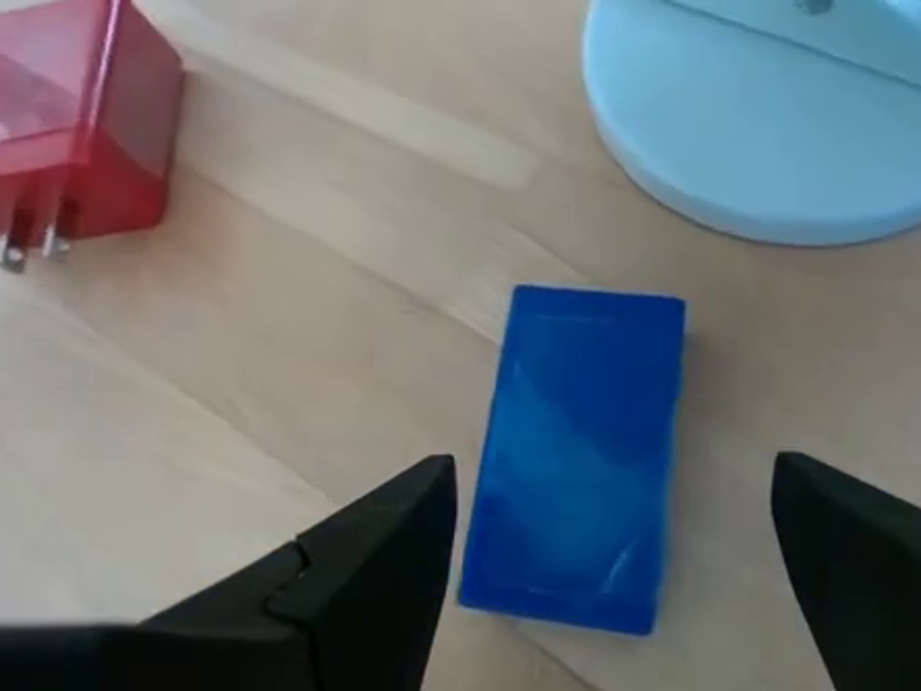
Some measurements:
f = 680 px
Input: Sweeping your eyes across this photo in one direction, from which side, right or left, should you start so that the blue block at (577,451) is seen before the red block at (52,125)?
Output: right
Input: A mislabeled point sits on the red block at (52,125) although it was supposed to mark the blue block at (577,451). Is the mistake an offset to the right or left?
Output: left
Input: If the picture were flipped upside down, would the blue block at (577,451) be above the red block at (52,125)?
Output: yes
